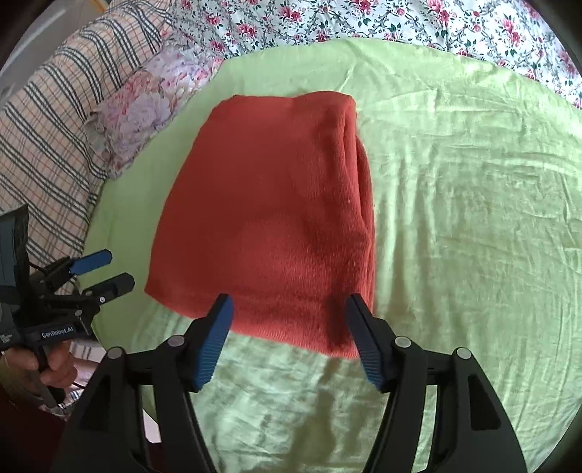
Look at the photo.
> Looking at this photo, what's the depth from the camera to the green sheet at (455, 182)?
0.186 m
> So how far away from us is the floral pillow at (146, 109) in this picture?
0.455 m
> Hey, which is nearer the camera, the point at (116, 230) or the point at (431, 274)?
the point at (431, 274)
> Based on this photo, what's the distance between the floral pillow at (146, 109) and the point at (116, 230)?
0.361 m
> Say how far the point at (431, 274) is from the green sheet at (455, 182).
0.111 m
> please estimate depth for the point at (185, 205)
0.239 m
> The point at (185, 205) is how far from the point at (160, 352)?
0.206 m
